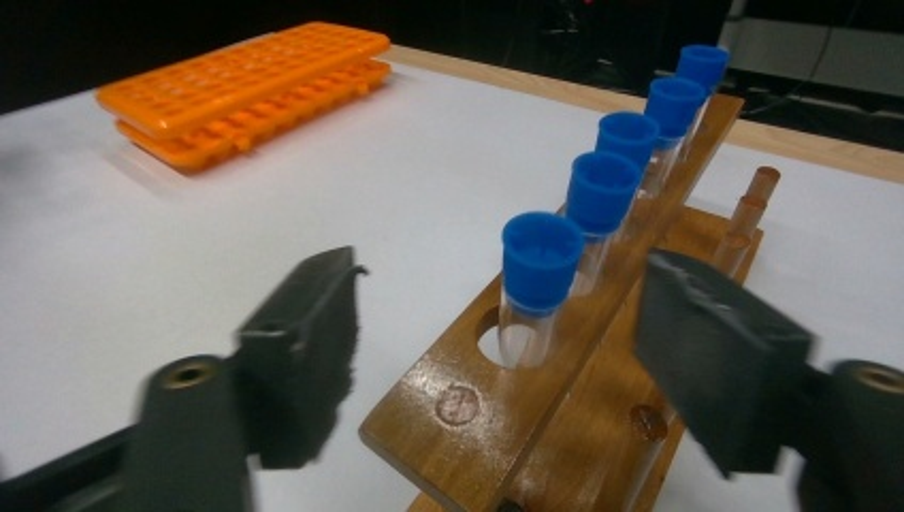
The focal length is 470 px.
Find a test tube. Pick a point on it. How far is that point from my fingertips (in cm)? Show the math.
Where the fingertips would meet: pixel (487, 282), depth ≈ 11.2 cm
Test tube: pixel (540, 237), depth ≈ 8.8 cm
Forward = object depth - fingertip depth = 8.8 - 11.2 = -2.4 cm
Right of the fingertips ≈ 0.8 cm
Down from the fingertips ≈ -1.0 cm
Straight-line distance = √(forward² + right² + down²) = √((-2.4)² + 0.8² + (-1.0)²) = 2.7 cm
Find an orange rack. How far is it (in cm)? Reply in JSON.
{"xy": [199, 109], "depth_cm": 35.2}
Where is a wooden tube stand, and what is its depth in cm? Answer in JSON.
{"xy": [493, 434], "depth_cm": 10.6}
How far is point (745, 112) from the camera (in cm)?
166.9
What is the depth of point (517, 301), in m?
0.09
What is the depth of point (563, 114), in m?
0.42
